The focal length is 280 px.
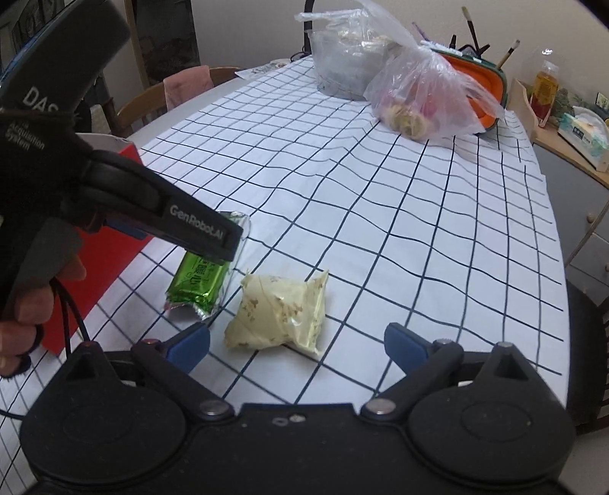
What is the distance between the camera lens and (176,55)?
8.683 feet

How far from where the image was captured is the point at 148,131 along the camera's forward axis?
0.50 metres

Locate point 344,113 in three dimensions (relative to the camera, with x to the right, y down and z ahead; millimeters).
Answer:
(85, -273, 480)

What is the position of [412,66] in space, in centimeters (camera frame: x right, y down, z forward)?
(18.2, -31.1, 35.3)

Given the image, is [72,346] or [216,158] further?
[216,158]

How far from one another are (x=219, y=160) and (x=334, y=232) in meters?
0.22

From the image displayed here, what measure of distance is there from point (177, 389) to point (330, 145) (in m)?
0.40

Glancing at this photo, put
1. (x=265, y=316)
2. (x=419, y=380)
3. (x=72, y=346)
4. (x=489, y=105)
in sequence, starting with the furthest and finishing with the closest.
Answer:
(x=489, y=105) → (x=72, y=346) → (x=265, y=316) → (x=419, y=380)

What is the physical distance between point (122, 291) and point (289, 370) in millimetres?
190

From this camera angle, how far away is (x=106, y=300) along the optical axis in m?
0.25

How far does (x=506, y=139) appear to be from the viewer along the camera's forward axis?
1.449ft

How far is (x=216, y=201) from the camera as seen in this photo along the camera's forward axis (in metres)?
0.33

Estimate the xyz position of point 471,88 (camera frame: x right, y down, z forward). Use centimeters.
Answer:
(27.1, -26.8, 32.4)

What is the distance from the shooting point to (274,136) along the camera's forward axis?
430 mm

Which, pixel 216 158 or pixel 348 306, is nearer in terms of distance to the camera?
pixel 348 306

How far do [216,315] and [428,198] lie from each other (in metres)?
0.28

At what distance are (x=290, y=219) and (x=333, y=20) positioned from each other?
1.747 feet

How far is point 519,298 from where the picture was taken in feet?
0.74

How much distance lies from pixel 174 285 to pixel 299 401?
0.469 ft

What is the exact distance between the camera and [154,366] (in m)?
0.07

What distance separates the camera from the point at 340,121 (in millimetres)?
461

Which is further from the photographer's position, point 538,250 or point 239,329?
point 538,250

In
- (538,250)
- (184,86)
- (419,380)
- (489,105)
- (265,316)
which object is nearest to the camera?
(419,380)
